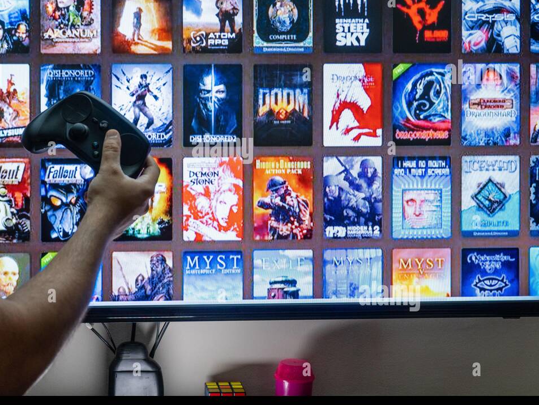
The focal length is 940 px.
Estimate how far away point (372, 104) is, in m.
1.29
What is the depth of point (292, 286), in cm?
129.1
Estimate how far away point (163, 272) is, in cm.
128.4
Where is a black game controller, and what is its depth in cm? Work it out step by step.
Location: (87, 132)
Opposite edges: (34, 119), (150, 147)
Apparent size = sqrt((150 - 34)^2 + (147 - 119)^2) = 119 px
Actual size ≈ 14.7 cm
Distance from the camera = focal length * actual size / apparent size = 940 * 14.7 / 119 = 116.1 cm
